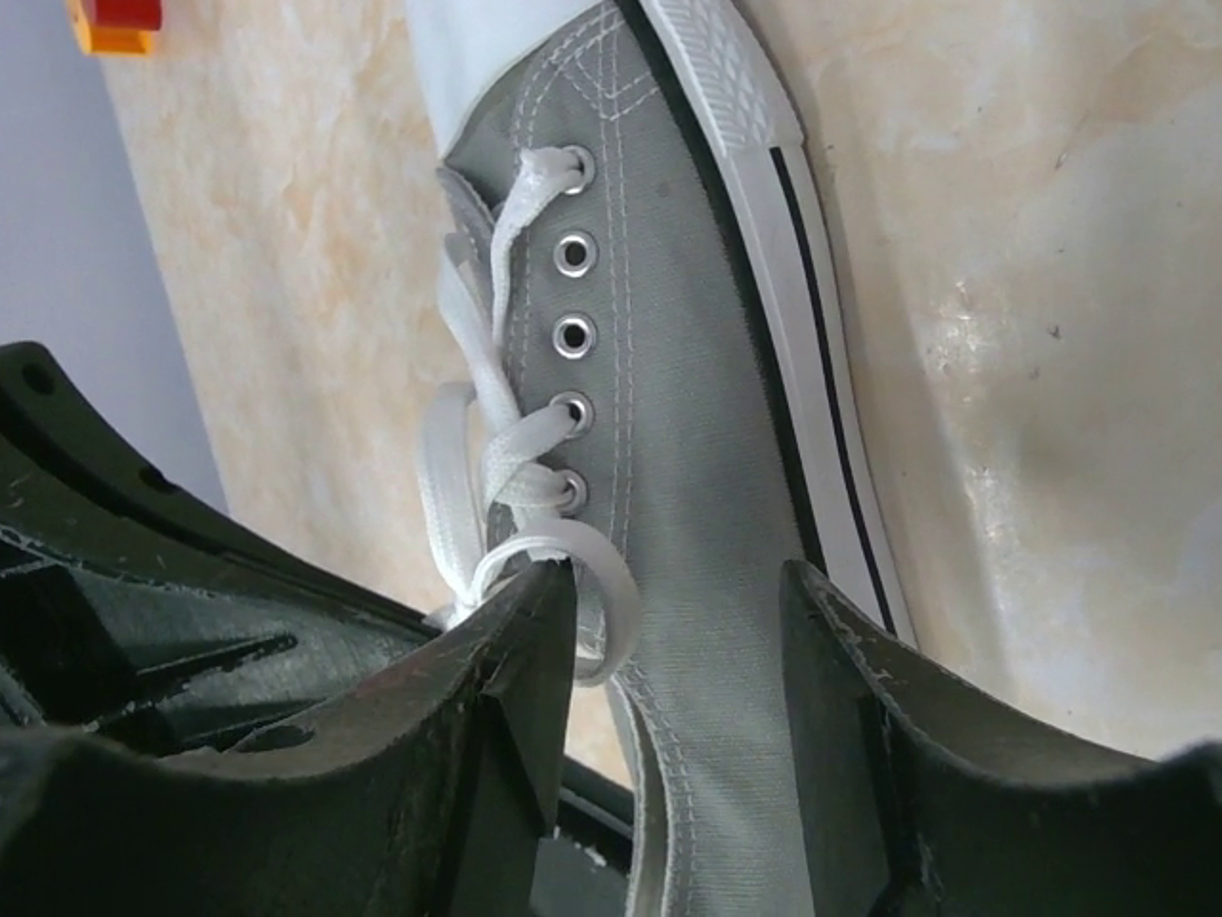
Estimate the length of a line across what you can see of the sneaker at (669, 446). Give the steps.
Real size ≈ 9.5 cm
Edges: (425, 488), (852, 415)
Size in the image = √((852 − 425)² + (488 − 415)²) = 433 px
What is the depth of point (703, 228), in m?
0.16
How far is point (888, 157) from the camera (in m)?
0.16
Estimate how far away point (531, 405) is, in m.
0.17
